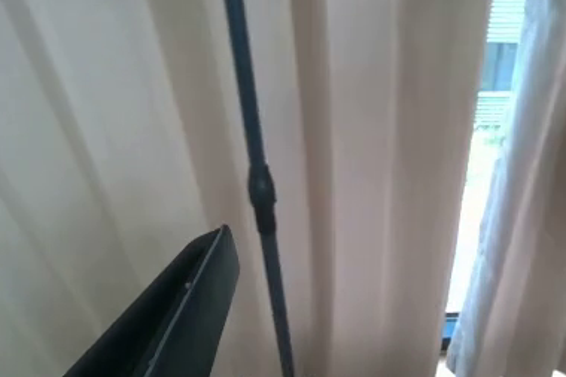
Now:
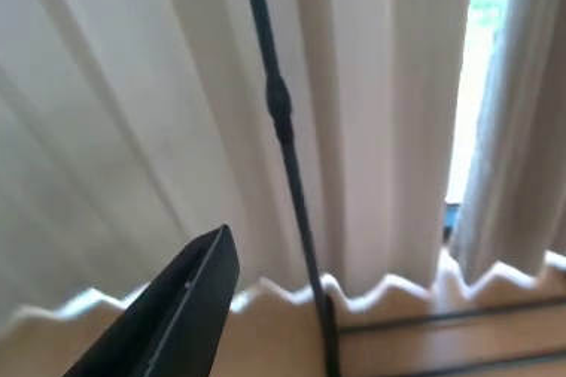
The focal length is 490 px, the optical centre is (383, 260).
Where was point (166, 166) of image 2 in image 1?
[143, 252]
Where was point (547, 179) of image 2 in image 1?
[555, 293]
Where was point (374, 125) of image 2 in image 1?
[370, 225]
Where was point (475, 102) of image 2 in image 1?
[480, 207]
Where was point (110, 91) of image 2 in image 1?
[92, 171]
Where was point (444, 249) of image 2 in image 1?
[441, 362]
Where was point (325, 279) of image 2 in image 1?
out of view
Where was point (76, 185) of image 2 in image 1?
[46, 266]
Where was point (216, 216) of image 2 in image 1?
hidden
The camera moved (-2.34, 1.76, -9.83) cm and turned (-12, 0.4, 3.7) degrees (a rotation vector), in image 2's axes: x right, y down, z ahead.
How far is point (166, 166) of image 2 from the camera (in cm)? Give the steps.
Match in image 1: (143, 252)
Lens distortion: small
Without the rotation = (143, 252) rotated by (12, -0.4, -3.7) degrees = (130, 164)
Parallax in x = 130 − 166 = -36 px
Pixels from centre = 130 − 383 = -253 px
Depth = (focal length × move right − pixels from centre × move ahead) ÷ parallax = (490 × (-2.34) − (-253) × (-9.83)) ÷ (-36) = (-1146.6 − 2486.99) ÷ (-36) = -3633.59 ÷ (-36) = 100.9 cm
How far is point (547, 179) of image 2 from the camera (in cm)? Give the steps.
Match in image 1: (555, 293)
Lens distortion: small
Without the rotation = (555, 293) rotated by (12, -0.4, -3.7) degrees = (551, 179)
Parallax in x = 551 − 547 = 4 px, too small to triangulate
Depth ≈ 115.2 cm
